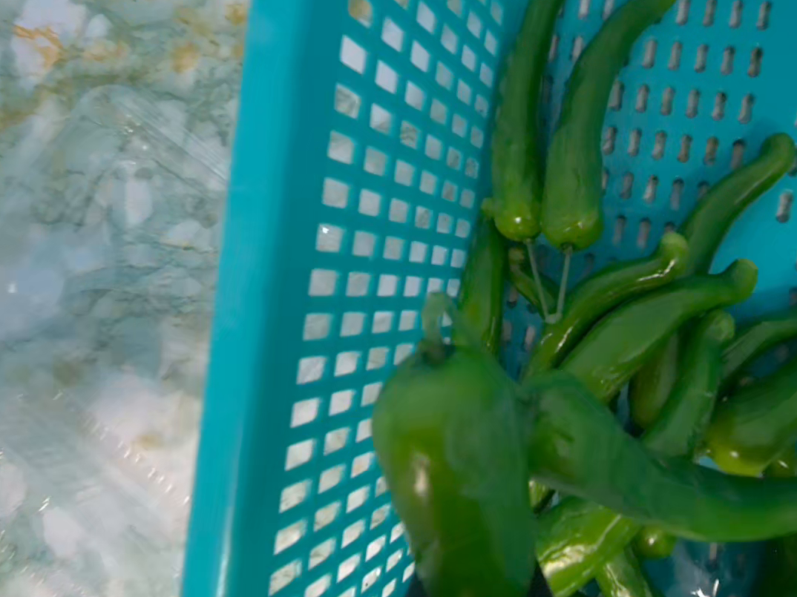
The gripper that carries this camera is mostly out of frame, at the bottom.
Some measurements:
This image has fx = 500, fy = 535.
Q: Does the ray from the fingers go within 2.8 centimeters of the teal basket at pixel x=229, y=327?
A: no
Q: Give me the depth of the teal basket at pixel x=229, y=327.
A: 11.3 centimeters
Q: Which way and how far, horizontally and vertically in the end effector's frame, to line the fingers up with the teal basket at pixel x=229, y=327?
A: 5.2 centimeters to the left, 3.3 centimeters up
